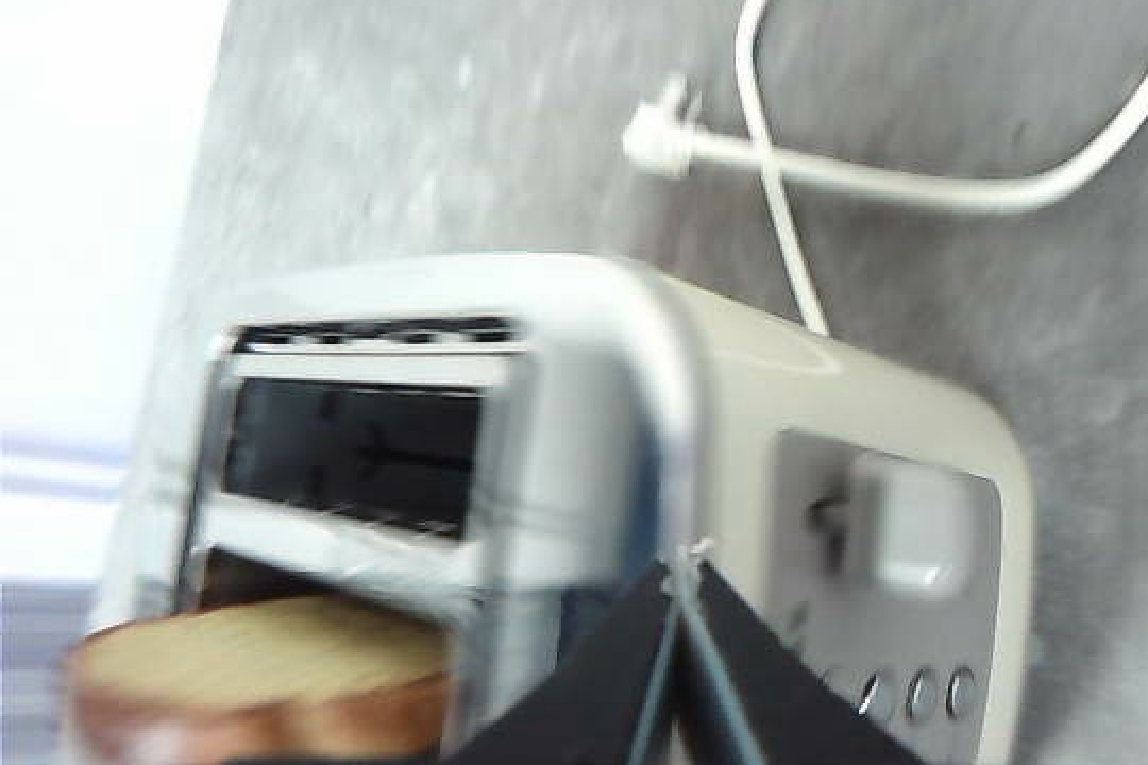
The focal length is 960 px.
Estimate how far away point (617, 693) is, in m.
0.091
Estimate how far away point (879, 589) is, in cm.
22.3
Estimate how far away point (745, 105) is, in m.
0.438
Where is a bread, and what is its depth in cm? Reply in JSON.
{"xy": [309, 674], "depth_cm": 22.6}
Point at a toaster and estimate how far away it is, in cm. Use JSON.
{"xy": [545, 472], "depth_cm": 20.1}
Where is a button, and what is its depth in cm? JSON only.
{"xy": [923, 693], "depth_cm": 24.3}
